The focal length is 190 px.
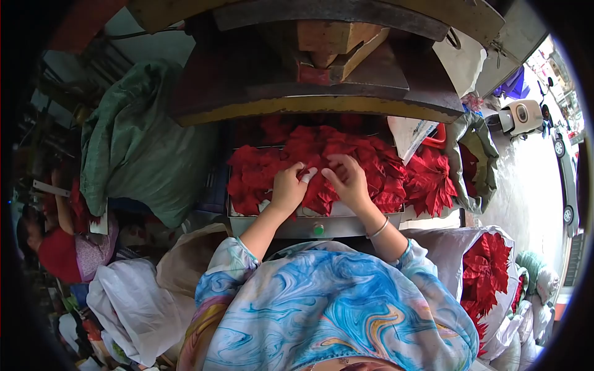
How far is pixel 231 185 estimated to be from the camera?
0.506 meters

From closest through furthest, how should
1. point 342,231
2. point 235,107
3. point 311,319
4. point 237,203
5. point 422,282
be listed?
point 311,319 < point 235,107 < point 422,282 < point 237,203 < point 342,231

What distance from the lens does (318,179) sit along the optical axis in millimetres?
421

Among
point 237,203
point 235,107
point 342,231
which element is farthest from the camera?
point 342,231

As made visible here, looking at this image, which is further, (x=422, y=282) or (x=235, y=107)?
(x=422, y=282)

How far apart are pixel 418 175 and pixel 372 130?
0.196 metres

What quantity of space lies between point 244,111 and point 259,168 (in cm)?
25.7

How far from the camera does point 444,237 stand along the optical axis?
0.459m

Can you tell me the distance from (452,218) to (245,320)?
1.594m

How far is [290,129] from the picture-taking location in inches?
20.43

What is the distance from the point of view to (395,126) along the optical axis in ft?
1.615

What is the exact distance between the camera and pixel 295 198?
1.326 feet

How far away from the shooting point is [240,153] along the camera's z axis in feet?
1.674

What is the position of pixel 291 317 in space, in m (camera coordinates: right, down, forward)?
(-0.013, 0.180, 0.213)

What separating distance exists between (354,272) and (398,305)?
0.092 meters

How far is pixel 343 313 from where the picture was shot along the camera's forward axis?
20.3 cm

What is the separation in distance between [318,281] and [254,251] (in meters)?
0.149

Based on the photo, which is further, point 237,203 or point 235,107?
point 237,203

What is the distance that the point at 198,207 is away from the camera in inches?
25.59

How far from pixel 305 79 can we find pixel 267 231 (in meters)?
0.299

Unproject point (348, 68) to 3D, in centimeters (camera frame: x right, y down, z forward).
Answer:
(5.4, -13.1, 17.8)

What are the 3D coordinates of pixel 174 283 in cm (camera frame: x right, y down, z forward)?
(-48.7, 38.0, 54.1)
